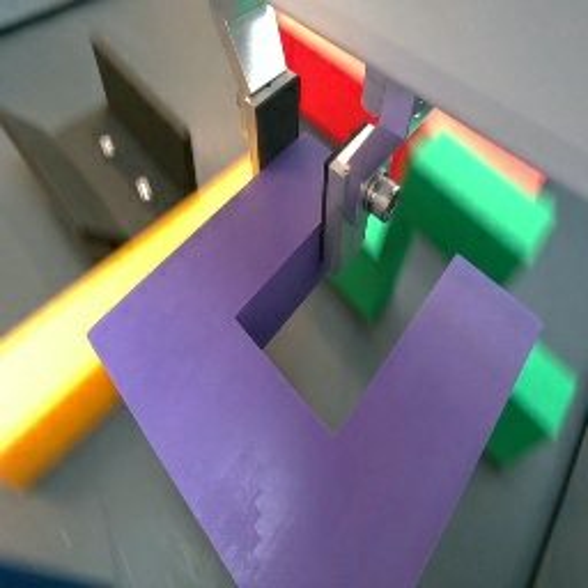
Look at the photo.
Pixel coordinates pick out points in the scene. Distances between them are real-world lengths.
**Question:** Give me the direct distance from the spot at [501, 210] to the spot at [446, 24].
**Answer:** Approximately 11.4 centimeters.

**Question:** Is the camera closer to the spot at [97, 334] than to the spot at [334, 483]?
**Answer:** No.

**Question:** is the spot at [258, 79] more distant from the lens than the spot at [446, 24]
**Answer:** Yes.

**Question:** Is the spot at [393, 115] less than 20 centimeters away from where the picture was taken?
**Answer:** Yes.

